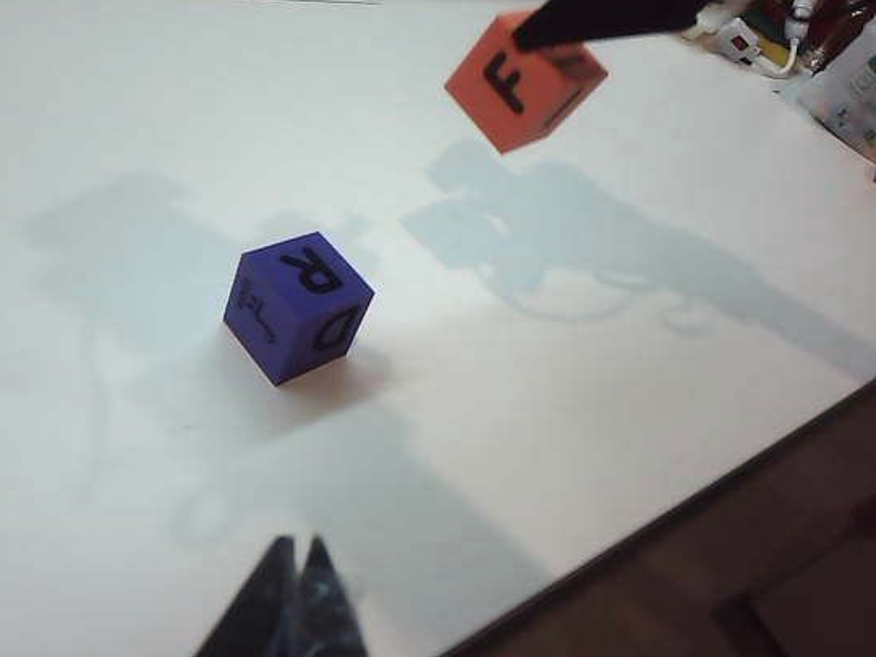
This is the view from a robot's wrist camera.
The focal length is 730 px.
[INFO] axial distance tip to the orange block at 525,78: 30 centimetres
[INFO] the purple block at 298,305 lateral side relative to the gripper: Left
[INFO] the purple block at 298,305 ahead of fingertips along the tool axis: 24 centimetres
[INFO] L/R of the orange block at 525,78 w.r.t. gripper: Right
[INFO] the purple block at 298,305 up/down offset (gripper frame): Down 11 centimetres
